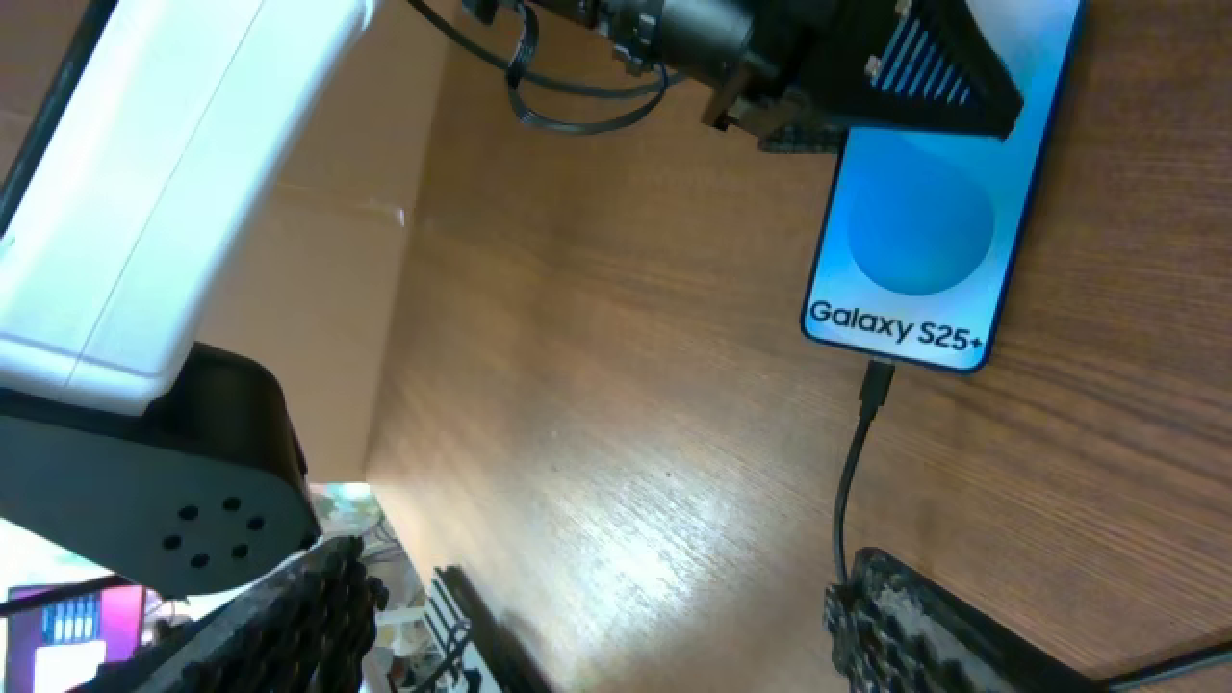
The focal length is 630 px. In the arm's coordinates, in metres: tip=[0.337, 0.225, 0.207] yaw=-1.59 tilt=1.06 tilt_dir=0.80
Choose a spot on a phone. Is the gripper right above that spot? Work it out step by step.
Phone: at (930, 193)
Where the gripper would land: (1086, 519)
Error right in the image ≈ -0.029 m
Error up in the image ≈ 0.128 m
Image right, in the arm's axes = (cos(yaw), sin(yaw)) = (cos(-1.59), sin(-1.59)) = (-0.019, -1.000)
Image up, in the arm's axes = (-sin(yaw), cos(yaw)) = (1.000, -0.019)
Move = error right * image right + error up * image up = -0.029 * (-0.019, -1.000) + 0.128 * (1.000, -0.019) = (0.129, 0.027) m
Target = tip + move = (0.337, 0.225) + (0.129, 0.027) = (0.466, 0.252) m
Distance to move = sqrt(0.129^2 + 0.027^2) = 0.132 m
Lined up (within 0.02 m)? 0.132 >= 0.02, so no
